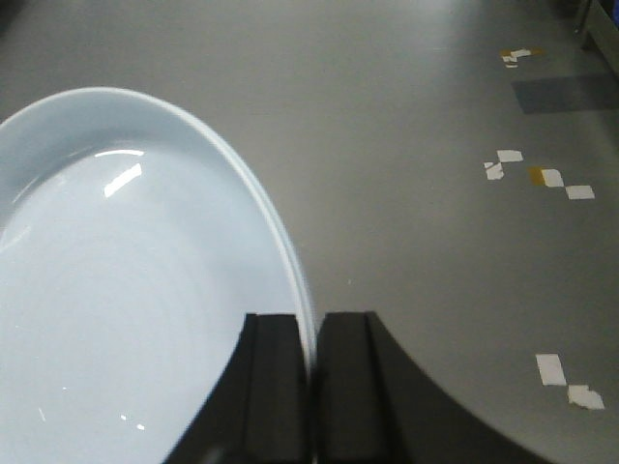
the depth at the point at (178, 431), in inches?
6.0 inches.
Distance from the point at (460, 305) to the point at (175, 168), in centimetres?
110.2 centimetres.
